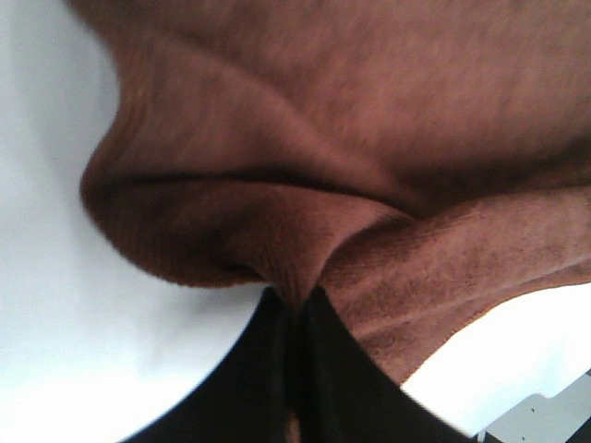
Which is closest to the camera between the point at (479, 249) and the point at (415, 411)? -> the point at (415, 411)
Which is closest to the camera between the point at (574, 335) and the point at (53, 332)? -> the point at (53, 332)
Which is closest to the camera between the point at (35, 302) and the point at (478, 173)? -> the point at (35, 302)
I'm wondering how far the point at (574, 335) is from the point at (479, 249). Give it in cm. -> 25.5 centimetres
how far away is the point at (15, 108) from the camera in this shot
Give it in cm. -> 10.5 centimetres
